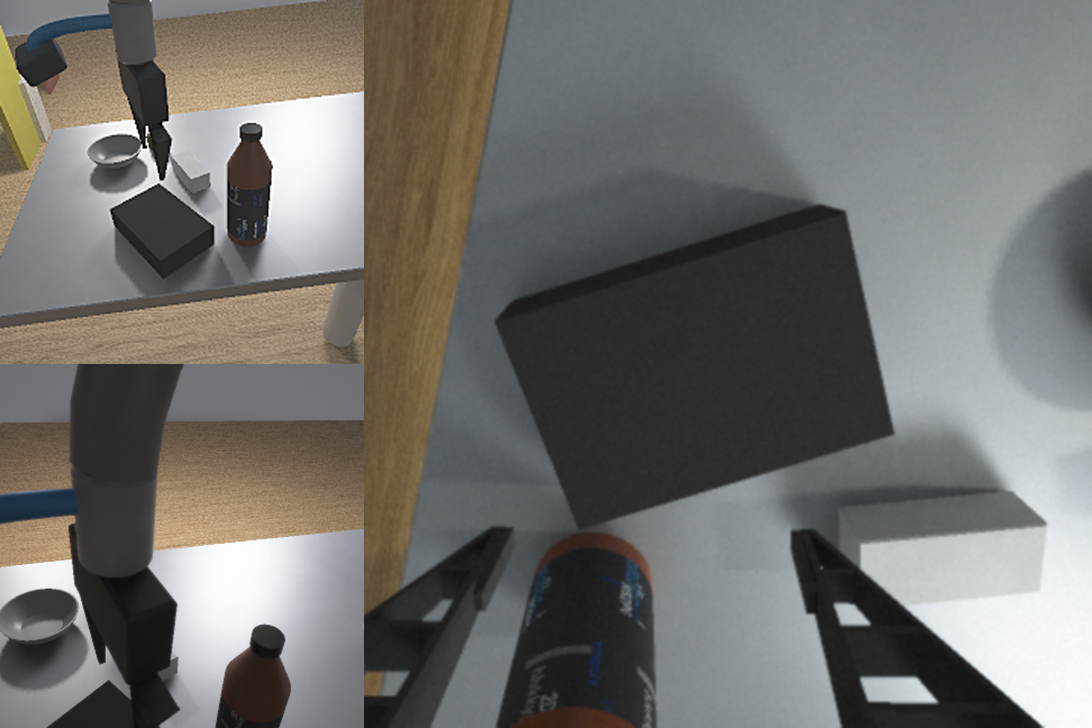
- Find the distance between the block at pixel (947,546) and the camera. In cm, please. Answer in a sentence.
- The block at pixel (947,546) lies at roughly 34.0 centimetres from the camera.
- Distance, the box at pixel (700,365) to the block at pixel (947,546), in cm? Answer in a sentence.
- The segment joining the box at pixel (700,365) and the block at pixel (947,546) has a length of 16.1 centimetres.
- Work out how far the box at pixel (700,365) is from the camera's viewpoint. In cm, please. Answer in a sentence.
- The estimated depth of the box at pixel (700,365) from the camera is 28.7 centimetres.
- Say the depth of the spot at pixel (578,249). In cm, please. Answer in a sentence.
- The camera is separated from the spot at pixel (578,249) by 30.8 centimetres.
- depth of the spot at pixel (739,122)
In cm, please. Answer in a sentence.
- The camera is separated from the spot at pixel (739,122) by 30.1 centimetres.
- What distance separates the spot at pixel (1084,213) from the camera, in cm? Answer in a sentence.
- The spot at pixel (1084,213) has a depth from the camera of 33.5 centimetres.
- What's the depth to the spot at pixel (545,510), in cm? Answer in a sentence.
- The estimated depth of the spot at pixel (545,510) from the camera is 34.6 centimetres.
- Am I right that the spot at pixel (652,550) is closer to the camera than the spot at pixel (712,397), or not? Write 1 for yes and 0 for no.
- 0
